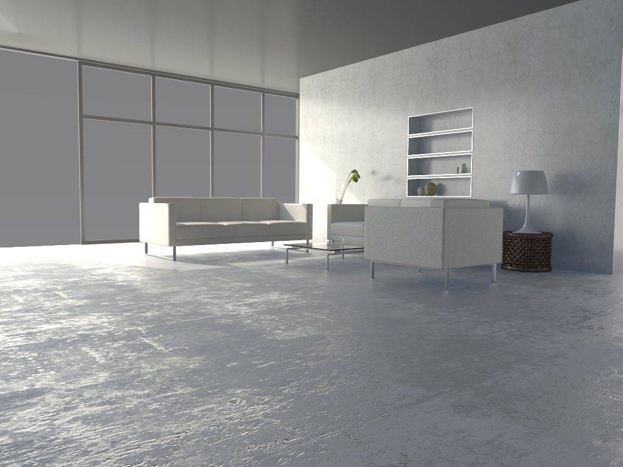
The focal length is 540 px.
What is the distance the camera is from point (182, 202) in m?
6.20

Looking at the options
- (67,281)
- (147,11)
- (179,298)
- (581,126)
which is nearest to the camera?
(179,298)

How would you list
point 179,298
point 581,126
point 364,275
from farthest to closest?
point 581,126 > point 364,275 > point 179,298

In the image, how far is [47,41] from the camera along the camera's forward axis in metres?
6.41

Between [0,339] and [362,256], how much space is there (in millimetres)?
4245

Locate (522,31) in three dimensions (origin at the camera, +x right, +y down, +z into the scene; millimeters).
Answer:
(2122, -2036, 5431)

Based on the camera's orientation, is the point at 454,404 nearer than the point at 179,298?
Yes

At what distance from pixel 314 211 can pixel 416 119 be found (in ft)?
7.14

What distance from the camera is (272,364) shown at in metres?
2.10

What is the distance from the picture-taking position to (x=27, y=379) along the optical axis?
191 centimetres

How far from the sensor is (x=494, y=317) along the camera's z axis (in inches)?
118

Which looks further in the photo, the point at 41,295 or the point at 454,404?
the point at 41,295

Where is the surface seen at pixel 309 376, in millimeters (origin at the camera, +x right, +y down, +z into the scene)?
(-8, 521, 1963)

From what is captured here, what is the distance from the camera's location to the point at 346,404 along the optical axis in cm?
170

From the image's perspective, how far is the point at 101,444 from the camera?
141cm

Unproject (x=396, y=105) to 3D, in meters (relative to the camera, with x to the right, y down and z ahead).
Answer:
(1.07, -1.61, 6.77)

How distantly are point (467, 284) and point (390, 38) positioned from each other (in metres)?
3.36

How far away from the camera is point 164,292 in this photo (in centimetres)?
368

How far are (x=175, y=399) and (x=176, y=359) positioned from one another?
17.6 inches

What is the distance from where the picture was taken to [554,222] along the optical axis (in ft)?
17.2

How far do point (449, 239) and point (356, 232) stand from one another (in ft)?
7.84

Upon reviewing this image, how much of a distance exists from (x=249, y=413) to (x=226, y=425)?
0.34 ft
